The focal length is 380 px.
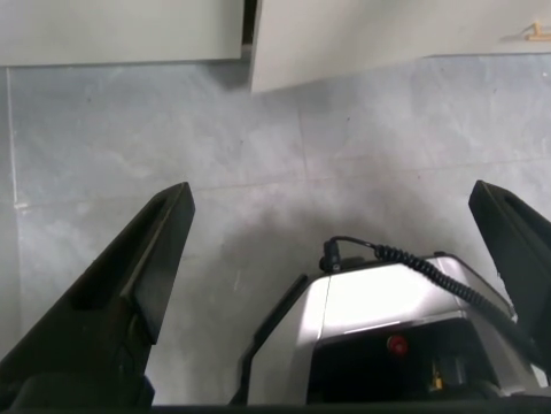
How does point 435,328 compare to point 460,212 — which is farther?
point 460,212

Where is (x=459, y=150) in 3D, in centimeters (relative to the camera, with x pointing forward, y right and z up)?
(86.8, 44.1, 13.6)

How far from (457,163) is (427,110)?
14.4 centimetres

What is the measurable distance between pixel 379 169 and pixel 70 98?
0.64m

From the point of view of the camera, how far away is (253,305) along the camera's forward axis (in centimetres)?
77.0

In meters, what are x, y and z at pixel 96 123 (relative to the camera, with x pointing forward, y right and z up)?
(0.765, -0.344, 0.162)

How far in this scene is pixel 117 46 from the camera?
0.61m

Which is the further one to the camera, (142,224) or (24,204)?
(24,204)

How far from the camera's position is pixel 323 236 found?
2.631 ft

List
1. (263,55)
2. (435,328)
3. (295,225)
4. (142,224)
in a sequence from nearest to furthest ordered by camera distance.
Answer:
(142,224) → (435,328) → (263,55) → (295,225)

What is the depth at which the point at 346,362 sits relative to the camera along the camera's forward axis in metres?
0.55

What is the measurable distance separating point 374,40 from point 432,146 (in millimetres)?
314

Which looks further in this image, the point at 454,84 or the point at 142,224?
the point at 454,84

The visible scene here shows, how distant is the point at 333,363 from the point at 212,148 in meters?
0.48

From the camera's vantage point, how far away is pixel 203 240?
0.77 m

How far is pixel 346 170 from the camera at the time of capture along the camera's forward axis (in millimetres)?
826

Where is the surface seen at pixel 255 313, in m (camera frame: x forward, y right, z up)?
(0.768, -0.039, -0.215)

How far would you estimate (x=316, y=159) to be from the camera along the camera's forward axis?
820 millimetres

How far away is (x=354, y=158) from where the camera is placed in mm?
832

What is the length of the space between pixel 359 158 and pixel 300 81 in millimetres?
210

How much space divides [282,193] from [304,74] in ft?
0.80

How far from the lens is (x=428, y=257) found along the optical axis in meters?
0.57

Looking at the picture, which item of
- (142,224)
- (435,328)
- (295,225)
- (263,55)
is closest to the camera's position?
(142,224)
